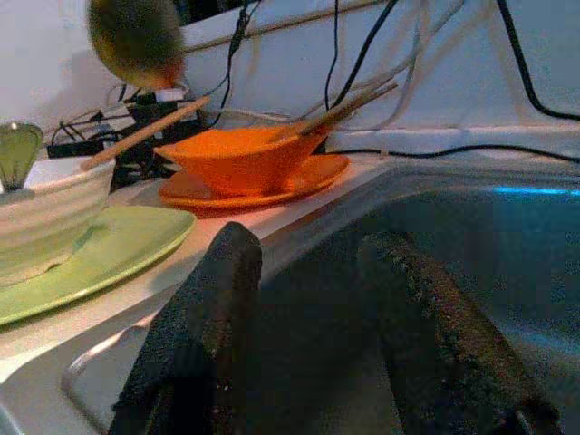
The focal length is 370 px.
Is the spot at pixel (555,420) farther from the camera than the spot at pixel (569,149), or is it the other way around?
spot at pixel (569,149)
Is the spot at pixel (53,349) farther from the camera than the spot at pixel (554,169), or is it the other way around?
spot at pixel (554,169)
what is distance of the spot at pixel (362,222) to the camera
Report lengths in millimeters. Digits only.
311
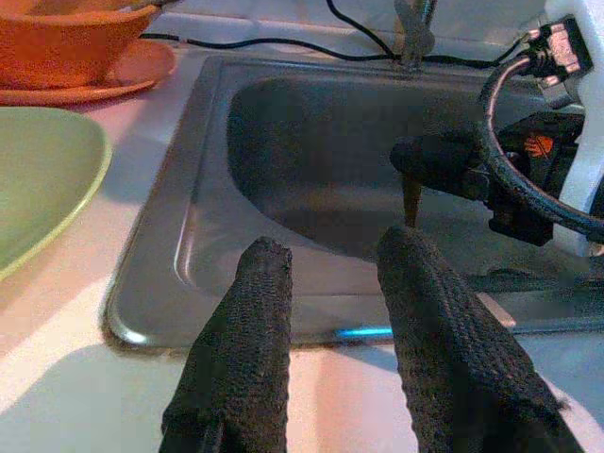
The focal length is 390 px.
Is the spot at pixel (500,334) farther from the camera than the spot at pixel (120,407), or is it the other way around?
spot at pixel (120,407)
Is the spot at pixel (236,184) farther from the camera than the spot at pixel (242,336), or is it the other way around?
spot at pixel (236,184)
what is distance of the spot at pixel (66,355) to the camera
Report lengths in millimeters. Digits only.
112
